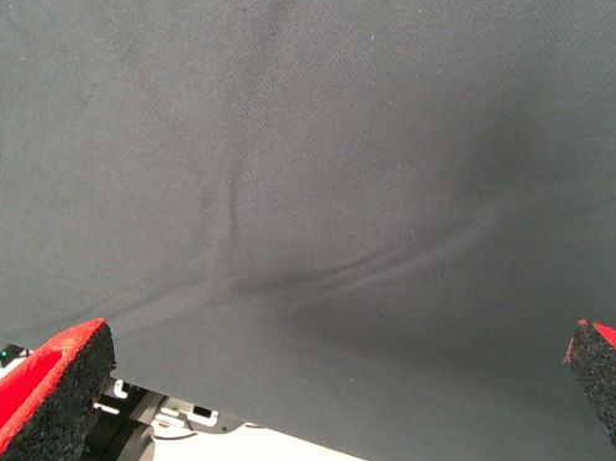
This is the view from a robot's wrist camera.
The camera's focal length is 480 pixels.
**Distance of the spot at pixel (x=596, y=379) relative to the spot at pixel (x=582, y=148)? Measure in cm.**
Somewhere around 8 centimetres.

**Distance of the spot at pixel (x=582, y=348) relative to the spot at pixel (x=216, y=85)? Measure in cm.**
Somewhere around 12 centimetres.

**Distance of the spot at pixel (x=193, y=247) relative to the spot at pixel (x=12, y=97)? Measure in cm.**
Somewhere around 8 centimetres.

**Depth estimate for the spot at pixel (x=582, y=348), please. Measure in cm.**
Maybe 9 centimetres.

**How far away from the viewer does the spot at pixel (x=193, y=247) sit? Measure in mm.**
It's 168 millimetres away.

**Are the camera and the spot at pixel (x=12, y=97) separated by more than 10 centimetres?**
Yes

